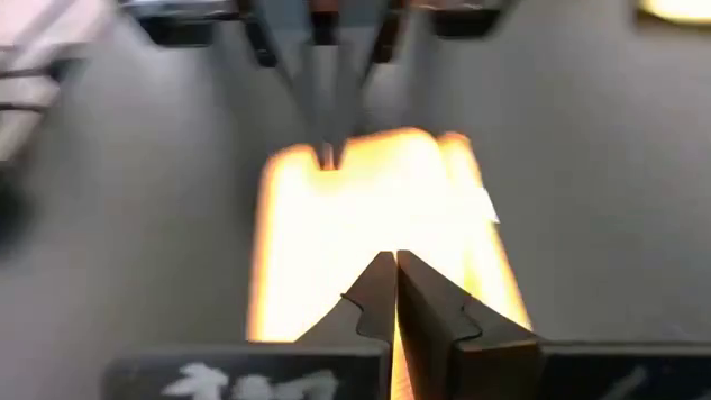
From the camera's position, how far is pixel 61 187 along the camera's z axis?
222 millimetres

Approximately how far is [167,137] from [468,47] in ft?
0.735

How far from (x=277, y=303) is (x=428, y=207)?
0.085 metres

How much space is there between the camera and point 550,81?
9.62 inches

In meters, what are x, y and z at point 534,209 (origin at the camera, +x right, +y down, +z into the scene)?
(0.092, 0.005, 0.187)

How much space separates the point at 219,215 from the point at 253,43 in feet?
0.297

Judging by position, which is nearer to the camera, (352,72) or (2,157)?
(352,72)

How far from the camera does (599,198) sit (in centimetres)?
18.8

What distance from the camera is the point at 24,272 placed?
0.188 metres

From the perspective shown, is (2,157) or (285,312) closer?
(285,312)

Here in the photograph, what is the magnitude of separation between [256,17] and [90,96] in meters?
0.203

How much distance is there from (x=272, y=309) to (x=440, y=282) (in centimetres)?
10.1

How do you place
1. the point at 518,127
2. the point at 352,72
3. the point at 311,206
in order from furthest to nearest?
the point at 518,127 > the point at 311,206 > the point at 352,72

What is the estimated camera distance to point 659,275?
16.2 centimetres

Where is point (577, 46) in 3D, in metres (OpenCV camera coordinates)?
(0.163, -0.112, 0.264)

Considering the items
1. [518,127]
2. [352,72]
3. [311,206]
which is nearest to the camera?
[352,72]

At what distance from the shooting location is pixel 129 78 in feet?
0.935

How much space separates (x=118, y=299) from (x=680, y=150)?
0.308m

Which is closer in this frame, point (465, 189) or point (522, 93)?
point (465, 189)

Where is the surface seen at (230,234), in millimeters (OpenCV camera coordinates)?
(-66, 18, 192)

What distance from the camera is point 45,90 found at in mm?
284

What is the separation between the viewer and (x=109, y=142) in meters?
0.242

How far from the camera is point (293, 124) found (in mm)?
238
